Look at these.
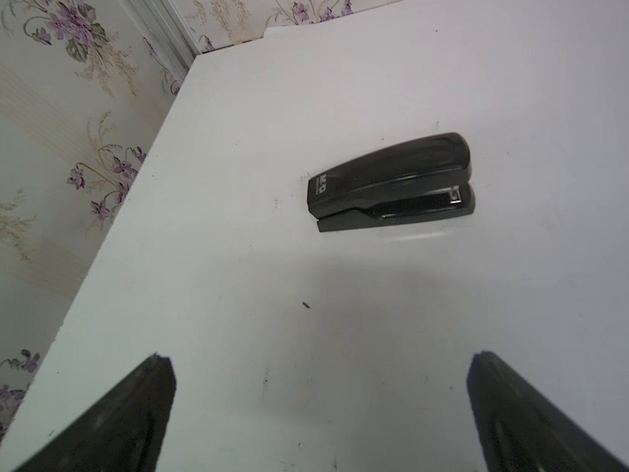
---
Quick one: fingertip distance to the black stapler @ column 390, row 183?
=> 11.2 cm.
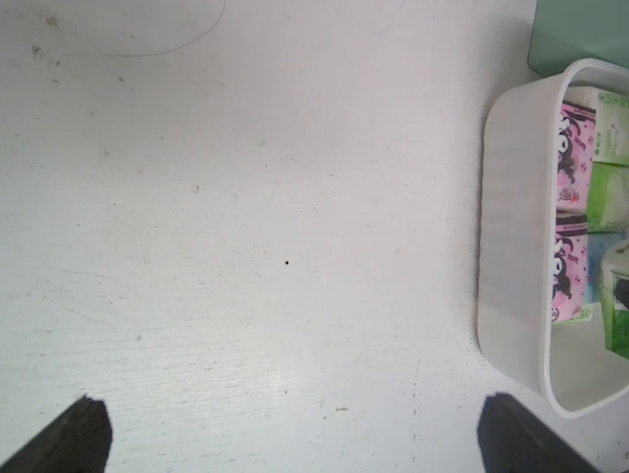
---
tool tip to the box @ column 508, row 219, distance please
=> 26.5 cm.
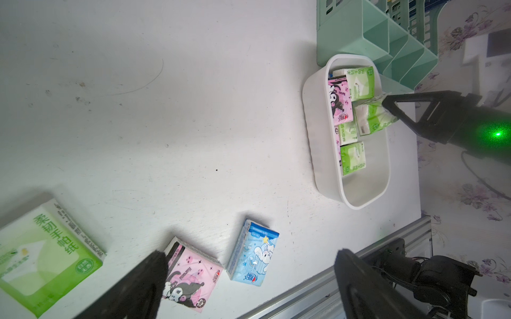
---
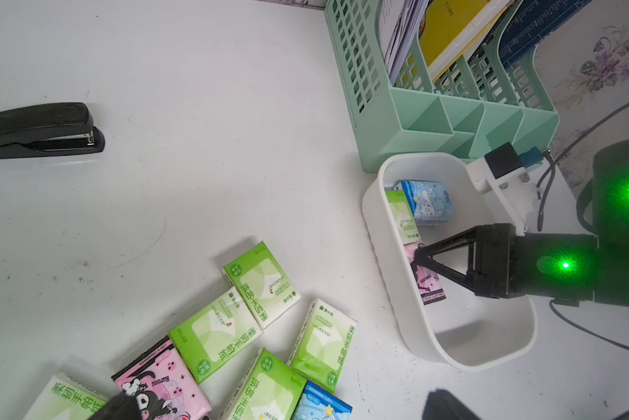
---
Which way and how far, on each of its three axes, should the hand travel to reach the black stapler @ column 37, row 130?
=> Left 24.2 cm; up 4.0 cm; forward 24.7 cm.
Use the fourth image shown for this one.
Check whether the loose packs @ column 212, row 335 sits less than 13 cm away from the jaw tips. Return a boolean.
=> False
